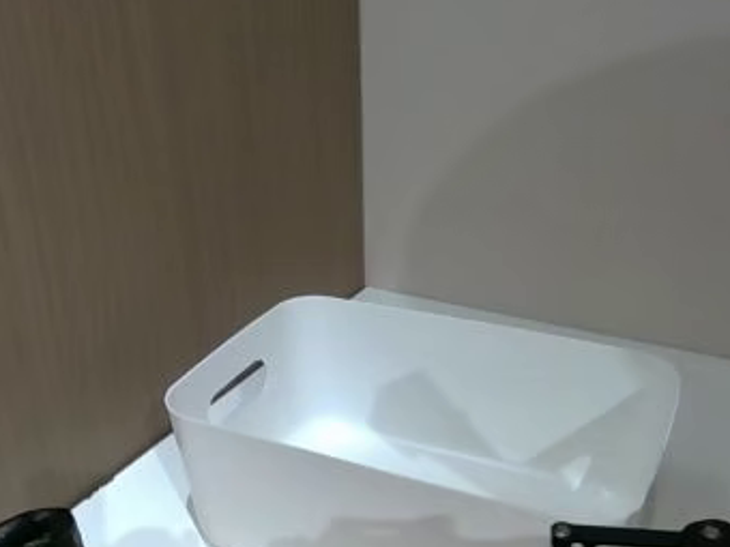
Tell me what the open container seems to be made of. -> It seems to be made of smooth, slightly translucent plastic.
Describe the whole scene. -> An empty white bin with rounded corners and a cut-out handle sits on a white surface. Behind it, a brown wood-grain panel meets a plain grey wall in a corner. Dark parts, probably of the gripper, show at the bottom edges of the photo.
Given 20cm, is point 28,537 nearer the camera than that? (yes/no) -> no
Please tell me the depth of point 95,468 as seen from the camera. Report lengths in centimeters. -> That's 63.4cm.
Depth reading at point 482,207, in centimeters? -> Looks like 87.5cm.
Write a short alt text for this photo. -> Empty white bin in a corner
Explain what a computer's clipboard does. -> It temporarily holds whatever you copy or cut so that you can paste it somewhere else.
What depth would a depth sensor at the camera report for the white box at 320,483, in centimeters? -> It's roughly 48.4cm from the lens.
